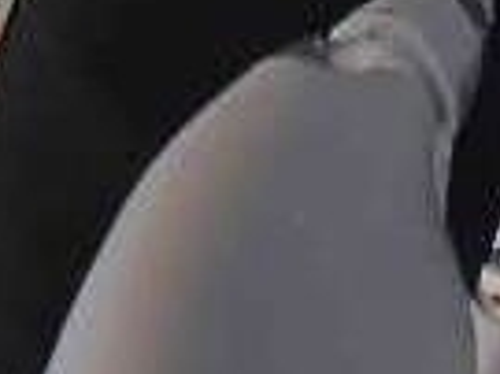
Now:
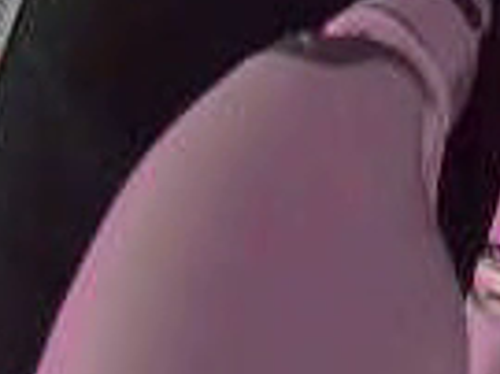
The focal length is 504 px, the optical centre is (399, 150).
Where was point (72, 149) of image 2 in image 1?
[74, 119]
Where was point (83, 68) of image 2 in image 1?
[84, 39]
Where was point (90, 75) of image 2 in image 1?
[92, 46]
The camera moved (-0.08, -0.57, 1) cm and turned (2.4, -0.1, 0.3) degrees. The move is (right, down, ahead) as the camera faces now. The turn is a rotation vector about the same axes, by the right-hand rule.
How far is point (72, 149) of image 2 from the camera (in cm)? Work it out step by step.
Match in image 1: (74, 119)
Lens distortion: too large to triangulate
Estimated depth: about 75.2 cm
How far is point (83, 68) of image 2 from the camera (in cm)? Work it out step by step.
Match in image 1: (84, 39)
Lens distortion: too large to triangulate
Estimated depth: about 80.9 cm
